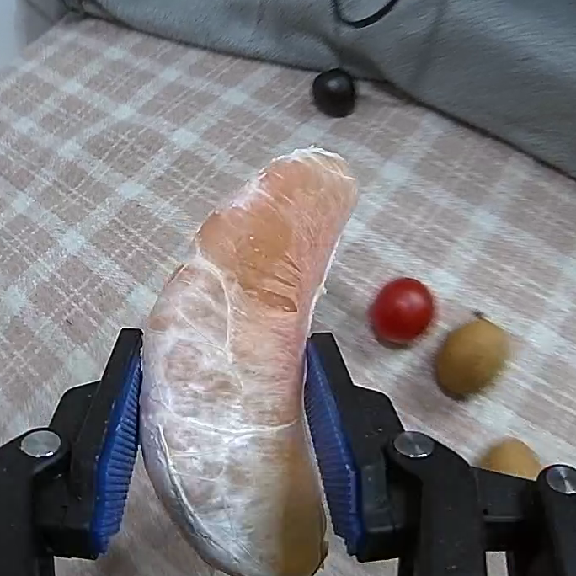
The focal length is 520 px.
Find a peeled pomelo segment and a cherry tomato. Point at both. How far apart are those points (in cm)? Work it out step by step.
Peeled pomelo segment: at (227, 456), depth ~ 9.3 cm
Cherry tomato: at (401, 312), depth ~ 17.8 cm
Offset across the image ~ 6.5 cm
Depth offset = 17.8 - 9.3 = 8.5 cm
Total distance = sqrt(offset across the image**2 + depth offset**2) = sqrt(6.5**2 + 8.5**2) = 10.7 cm
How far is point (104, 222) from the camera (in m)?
0.245
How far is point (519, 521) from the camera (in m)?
0.062
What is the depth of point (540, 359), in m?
0.172
